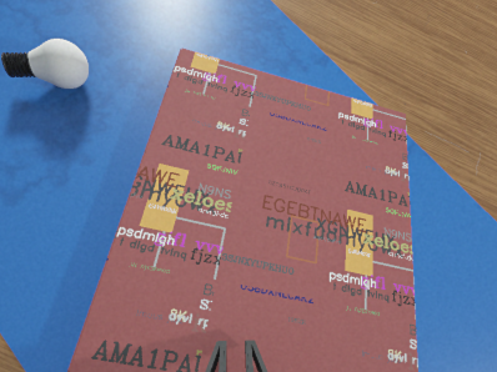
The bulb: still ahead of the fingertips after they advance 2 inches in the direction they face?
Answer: Yes
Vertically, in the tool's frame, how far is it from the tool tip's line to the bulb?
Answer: Nudge it 4 inches up.
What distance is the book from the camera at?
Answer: 6 inches from the camera.
